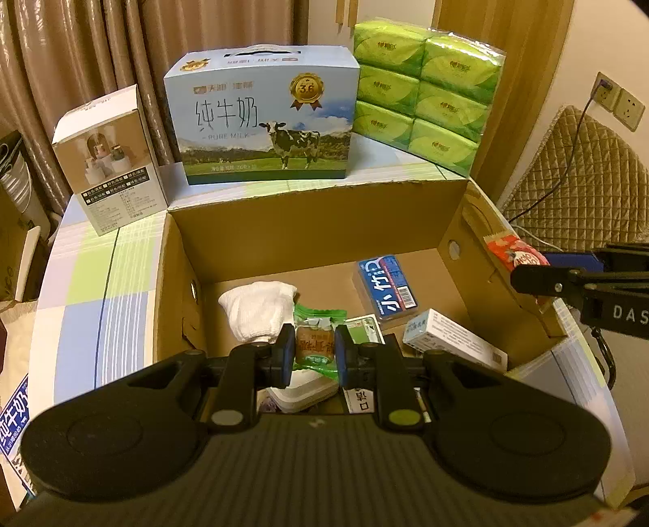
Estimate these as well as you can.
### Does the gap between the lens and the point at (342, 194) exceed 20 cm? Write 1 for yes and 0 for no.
1

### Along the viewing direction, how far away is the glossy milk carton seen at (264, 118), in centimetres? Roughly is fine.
41 cm from the camera.

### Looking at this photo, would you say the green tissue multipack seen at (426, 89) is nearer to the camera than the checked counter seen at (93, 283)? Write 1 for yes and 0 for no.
0

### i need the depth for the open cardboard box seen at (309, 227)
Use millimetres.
328 mm, roughly.

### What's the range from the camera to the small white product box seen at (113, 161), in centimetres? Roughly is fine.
Its depth is about 34 cm.

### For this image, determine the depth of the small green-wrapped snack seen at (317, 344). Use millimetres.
Estimated at 142 mm.

